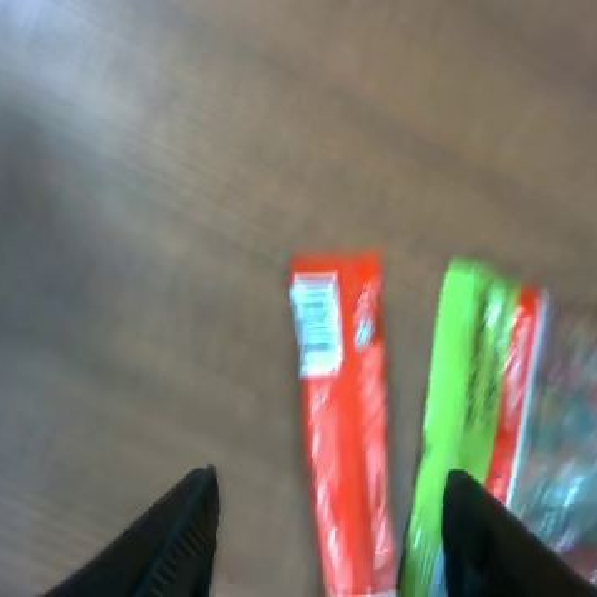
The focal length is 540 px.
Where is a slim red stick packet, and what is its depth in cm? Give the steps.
Pixel: (344, 413)
Edges: (306, 427), (387, 422)
Size in the image = √((387 - 306)² + (427 - 422)²) = 81 px
Physical size ≈ 3.1 cm
Distance from the camera = focal length × physical size / size in the image = 540 × 3.1 / 81 = 20.7 cm
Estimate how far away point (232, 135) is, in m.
0.197
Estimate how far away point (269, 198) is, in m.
0.199
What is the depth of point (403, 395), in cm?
20.7
